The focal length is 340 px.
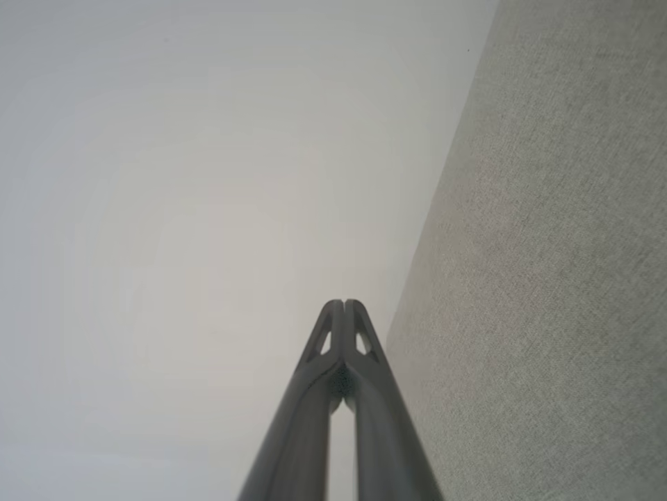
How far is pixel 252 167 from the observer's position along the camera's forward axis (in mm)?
522

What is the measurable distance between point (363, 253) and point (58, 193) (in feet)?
1.59

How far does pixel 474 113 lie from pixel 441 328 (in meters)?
0.20

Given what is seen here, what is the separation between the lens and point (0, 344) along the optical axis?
2.081ft

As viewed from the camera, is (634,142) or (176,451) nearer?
(634,142)

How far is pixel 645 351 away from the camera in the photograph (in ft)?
0.42

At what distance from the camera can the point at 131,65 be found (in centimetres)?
44.1

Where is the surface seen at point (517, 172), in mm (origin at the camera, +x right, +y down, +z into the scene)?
(122, -51, 222)

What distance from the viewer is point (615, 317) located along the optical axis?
14.1 cm

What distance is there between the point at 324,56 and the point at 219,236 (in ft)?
1.04

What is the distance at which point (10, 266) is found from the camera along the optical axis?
56.0 centimetres

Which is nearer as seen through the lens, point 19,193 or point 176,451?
point 19,193

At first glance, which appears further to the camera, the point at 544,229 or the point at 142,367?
the point at 142,367

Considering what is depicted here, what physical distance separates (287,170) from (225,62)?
165 mm

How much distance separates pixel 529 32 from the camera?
0.23m

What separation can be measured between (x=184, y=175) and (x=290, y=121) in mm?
179

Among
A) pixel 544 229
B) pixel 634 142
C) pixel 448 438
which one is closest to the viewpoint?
pixel 634 142

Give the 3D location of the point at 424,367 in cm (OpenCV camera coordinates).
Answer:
(9.1, 11.8, 34.1)

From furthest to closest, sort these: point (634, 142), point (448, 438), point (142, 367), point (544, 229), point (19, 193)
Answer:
point (142, 367)
point (19, 193)
point (448, 438)
point (544, 229)
point (634, 142)

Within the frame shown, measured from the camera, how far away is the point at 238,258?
0.58 meters

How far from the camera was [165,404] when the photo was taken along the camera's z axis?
2.415ft

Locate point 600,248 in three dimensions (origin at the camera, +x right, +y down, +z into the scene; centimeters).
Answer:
(12.3, -0.1, 15.2)

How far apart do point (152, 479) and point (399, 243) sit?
848mm
